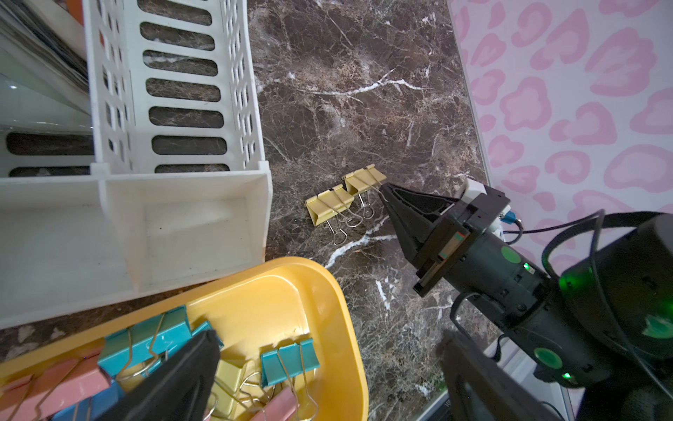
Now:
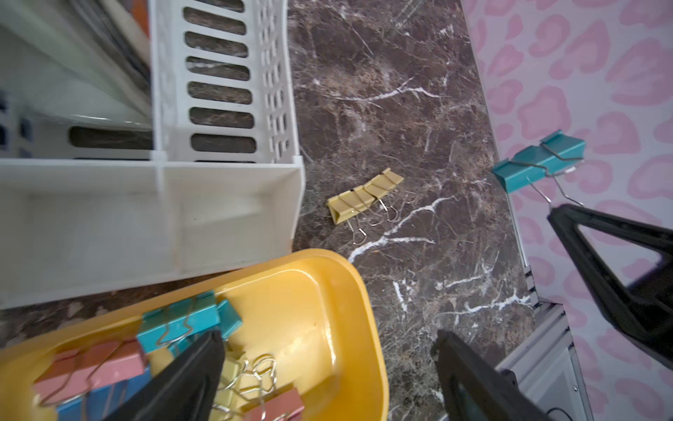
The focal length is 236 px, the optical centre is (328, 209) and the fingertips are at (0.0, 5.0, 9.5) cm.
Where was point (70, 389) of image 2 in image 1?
[18, 419]
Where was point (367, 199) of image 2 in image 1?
[346, 199]
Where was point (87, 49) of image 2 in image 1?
[7, 47]
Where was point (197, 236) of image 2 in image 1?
[164, 246]
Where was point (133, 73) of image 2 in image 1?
[70, 72]
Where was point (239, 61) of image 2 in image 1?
[204, 55]
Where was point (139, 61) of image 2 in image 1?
[76, 59]
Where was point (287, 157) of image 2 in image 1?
[254, 161]
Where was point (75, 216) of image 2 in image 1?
[16, 235]
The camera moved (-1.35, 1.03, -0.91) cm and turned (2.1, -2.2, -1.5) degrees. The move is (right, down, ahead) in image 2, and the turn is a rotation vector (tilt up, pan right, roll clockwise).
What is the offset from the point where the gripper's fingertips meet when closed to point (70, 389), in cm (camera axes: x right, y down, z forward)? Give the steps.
In image 1: (18, 419)
Lens distortion: small
Without the rotation = (18, 419) rotated by (-2.1, 2.2, 1.5) degrees = (27, 416)
Disparity in x = 27 - 70 = -43 px
Pixels from centre = 27 - 328 = -301 px
Depth = (focal length * move right - pixels from centre * move ahead) / disparity = (236 * (-1.35) - (-301) * (-0.91)) / (-43) = (-318.6 - 273.91) / (-43) = -592.51 / (-43) = 13.8 cm
Right of the camera: about -15.2 cm
Down from the camera: about 9.9 cm
From the fingertips = (right, down, depth) - fingertips = (-15.2, 9.9, 13.8) - (0.0, 5.0, 9.5) = (-15.2, 4.9, 4.3) cm
Between the fingers? no
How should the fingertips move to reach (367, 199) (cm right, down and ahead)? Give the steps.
In image 1: (346, 199)
Lens distortion: small, but non-square pixels can throw off triangulation
Depth: about 26.9 cm
Right of the camera = (x - centre x) * depth / focal length = (367 - 328) * 26.9 / 236 = 4.4 cm
Down from the camera = (y - centre y) * depth / focal length = (199 - 209) * 26.9 / 236 = -1.1 cm
From the fingertips = (right, down, depth) - fingertips = (4.4, -1.1, 26.9) - (0.0, 5.0, 9.5) = (4.4, -6.1, 17.4) cm
Between the fingers? no
